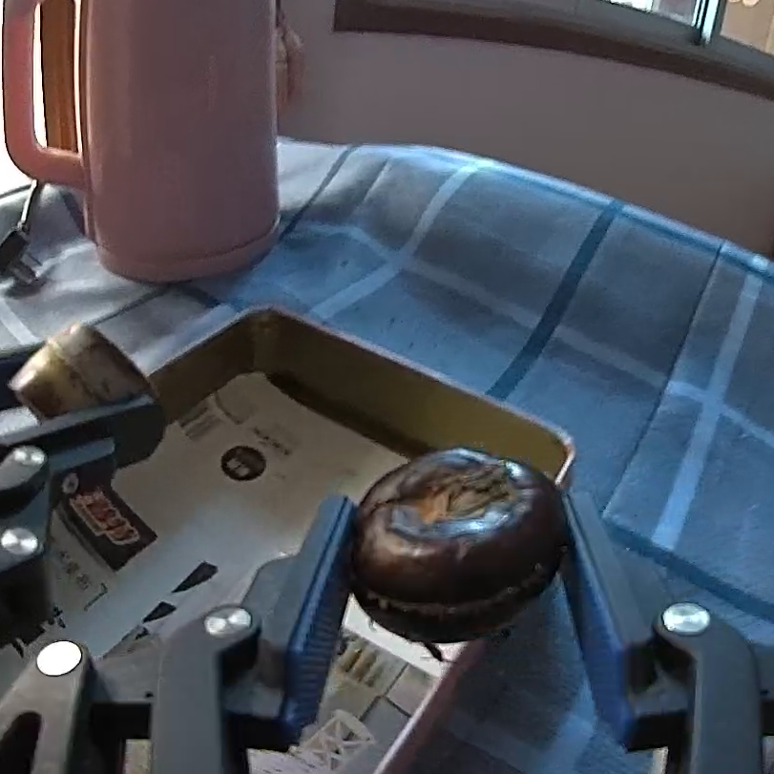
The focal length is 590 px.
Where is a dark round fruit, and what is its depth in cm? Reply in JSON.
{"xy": [461, 533], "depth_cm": 9.7}
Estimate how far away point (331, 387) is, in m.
0.255
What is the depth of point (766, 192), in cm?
194.7
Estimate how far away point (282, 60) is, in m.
0.855
